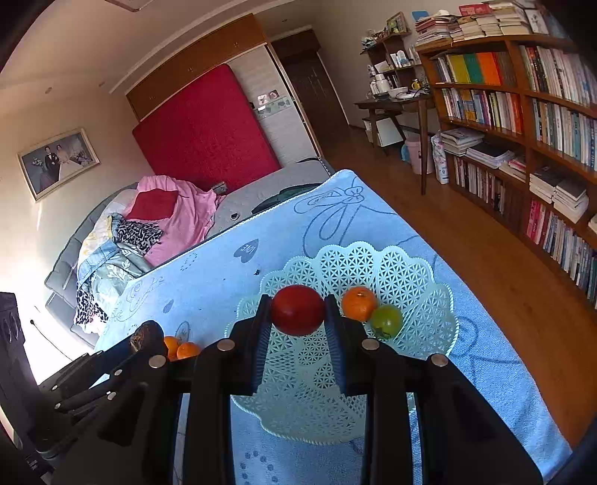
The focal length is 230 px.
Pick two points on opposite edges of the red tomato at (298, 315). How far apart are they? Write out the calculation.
Real size ≈ 2.9 cm
Edge pixels: (298, 284), (298, 337)
Size in pixels = 337 − 284 = 53 px
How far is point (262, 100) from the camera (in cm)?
284.3
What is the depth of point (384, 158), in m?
2.458
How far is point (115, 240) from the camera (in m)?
1.130
